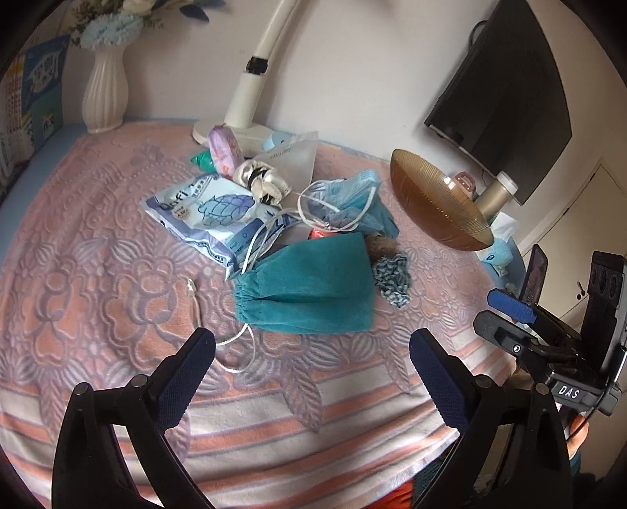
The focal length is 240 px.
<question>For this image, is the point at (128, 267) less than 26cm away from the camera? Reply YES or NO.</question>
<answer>YES.</answer>
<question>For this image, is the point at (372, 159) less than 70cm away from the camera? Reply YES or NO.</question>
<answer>YES.</answer>
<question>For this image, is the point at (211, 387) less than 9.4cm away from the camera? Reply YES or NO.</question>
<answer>NO.</answer>
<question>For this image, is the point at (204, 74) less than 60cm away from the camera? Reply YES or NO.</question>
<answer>YES.</answer>
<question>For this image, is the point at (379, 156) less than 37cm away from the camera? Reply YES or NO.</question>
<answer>NO.</answer>
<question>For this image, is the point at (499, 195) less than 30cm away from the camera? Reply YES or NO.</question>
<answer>NO.</answer>
